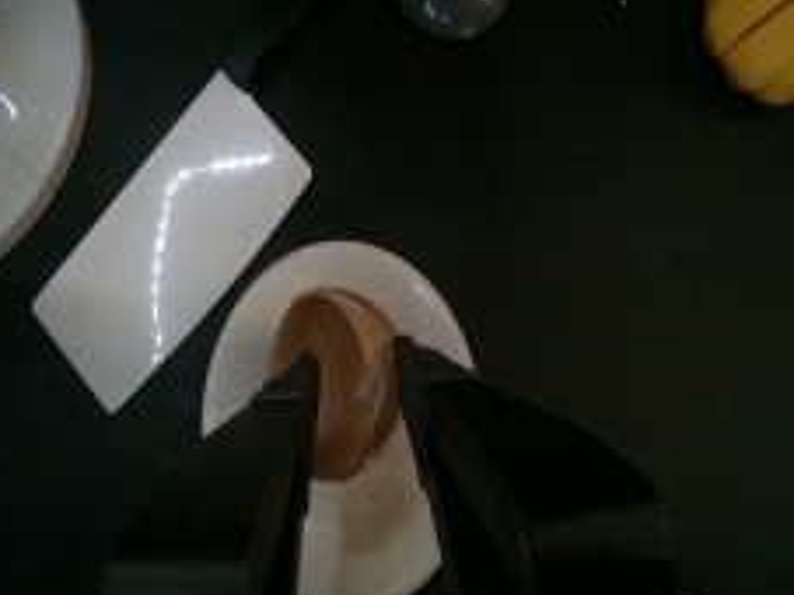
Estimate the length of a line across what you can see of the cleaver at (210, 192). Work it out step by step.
Physical span ≈ 5.7 cm
Edge pixels: (158, 150), (264, 236)
Apparent span = sqrt((264 - 158)^2 + (236 - 150)^2) = 136 px
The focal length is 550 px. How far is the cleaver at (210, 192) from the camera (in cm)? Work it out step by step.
Distance = focal length * physical span / apparent span = 550 * 5.7 / 136 = 23.1 cm
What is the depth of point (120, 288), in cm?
23.3
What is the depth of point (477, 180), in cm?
25.2
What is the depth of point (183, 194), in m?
0.242
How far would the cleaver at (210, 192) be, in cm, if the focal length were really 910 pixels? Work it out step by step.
Distance = focal length * physical span / apparent span = 910 * 5.7 / 136 = 38.1 cm
